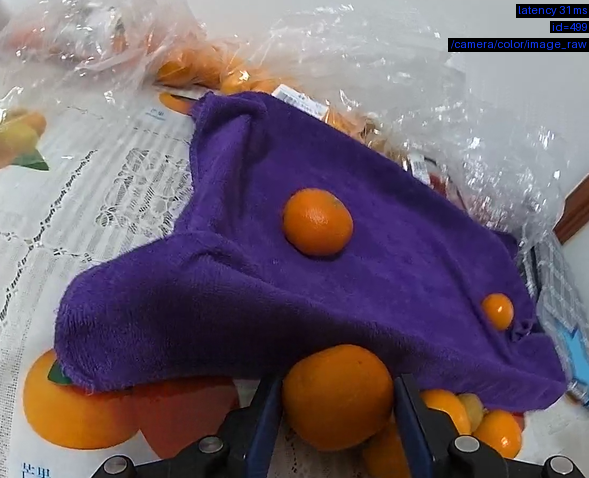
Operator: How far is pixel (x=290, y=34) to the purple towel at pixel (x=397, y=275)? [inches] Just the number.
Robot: 11.2
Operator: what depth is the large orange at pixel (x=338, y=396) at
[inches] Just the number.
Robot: 3.7
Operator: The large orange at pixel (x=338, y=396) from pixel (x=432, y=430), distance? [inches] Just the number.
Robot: 1.3
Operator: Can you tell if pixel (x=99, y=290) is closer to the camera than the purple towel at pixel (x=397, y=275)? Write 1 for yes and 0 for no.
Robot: 1
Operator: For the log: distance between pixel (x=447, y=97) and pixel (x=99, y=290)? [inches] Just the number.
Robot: 17.2
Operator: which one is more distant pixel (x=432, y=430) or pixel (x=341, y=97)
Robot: pixel (x=341, y=97)
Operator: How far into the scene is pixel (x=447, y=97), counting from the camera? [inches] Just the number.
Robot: 14.8
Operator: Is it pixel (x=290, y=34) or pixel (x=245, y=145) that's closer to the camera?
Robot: pixel (x=245, y=145)
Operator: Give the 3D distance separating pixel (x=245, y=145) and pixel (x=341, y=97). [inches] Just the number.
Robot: 7.6
